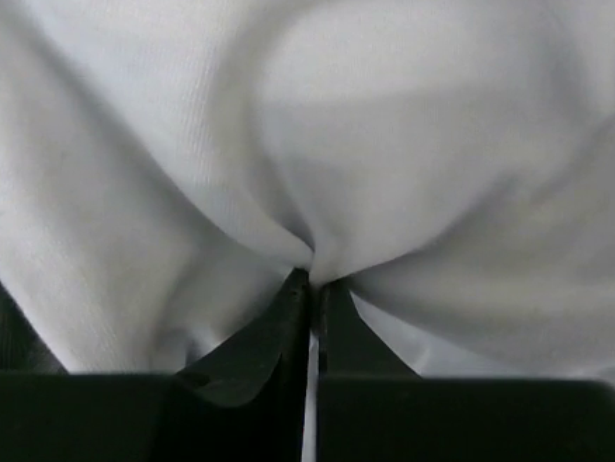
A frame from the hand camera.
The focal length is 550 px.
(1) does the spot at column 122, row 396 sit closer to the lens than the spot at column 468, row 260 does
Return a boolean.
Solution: true
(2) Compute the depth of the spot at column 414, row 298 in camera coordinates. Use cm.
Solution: About 12.7 cm from the camera.
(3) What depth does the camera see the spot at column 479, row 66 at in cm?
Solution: The spot at column 479, row 66 sits about 10.7 cm away.
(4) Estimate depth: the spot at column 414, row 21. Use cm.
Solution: The spot at column 414, row 21 sits about 10.4 cm away.
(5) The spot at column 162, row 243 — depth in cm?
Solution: 12.3 cm.
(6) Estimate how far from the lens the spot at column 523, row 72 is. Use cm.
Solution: About 10.8 cm.
